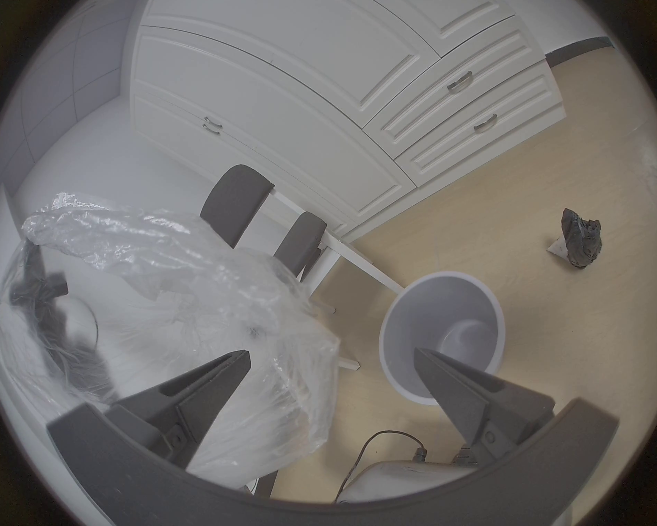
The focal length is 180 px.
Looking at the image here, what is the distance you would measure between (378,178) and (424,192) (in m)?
0.23

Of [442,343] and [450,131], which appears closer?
[442,343]

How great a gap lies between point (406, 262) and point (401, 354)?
44.9 centimetres

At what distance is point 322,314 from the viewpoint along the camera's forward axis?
3.443ft

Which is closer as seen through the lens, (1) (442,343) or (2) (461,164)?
(1) (442,343)

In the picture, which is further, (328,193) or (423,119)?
(328,193)

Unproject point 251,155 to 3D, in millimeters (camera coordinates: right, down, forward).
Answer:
(-392, -545, 789)

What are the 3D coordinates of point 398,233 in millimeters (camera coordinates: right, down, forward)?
(346, -144, 846)

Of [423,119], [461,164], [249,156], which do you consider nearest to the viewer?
[423,119]

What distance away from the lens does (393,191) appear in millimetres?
802

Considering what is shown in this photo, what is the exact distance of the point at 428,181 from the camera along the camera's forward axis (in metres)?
0.71

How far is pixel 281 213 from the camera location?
1.10 m

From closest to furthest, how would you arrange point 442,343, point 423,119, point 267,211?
point 442,343
point 423,119
point 267,211

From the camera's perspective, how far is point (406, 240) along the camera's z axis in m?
0.78

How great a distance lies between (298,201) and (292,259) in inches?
26.29

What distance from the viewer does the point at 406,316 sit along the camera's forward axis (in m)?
0.37

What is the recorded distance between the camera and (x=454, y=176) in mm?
646

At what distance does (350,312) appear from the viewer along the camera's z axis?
2.776 ft

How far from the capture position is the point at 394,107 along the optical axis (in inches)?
19.39

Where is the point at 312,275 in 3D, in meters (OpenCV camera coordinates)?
(-0.039, 0.030, 0.445)

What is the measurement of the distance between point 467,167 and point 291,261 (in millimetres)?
813

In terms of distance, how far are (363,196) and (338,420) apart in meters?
1.00

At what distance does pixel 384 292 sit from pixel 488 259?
0.41m
